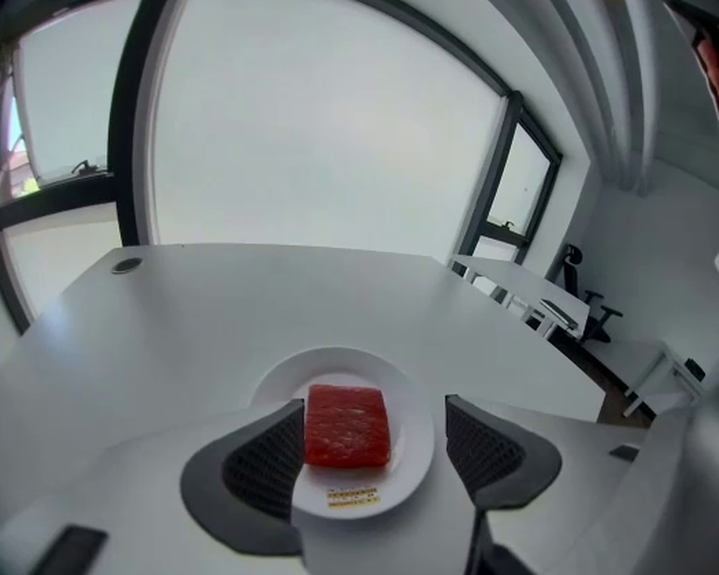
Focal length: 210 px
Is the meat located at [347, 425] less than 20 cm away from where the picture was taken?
Yes
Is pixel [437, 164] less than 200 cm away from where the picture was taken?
Yes
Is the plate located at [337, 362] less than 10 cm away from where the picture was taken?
No
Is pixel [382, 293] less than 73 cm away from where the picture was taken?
Yes
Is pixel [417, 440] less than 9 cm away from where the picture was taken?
No
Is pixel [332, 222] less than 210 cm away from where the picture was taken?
Yes
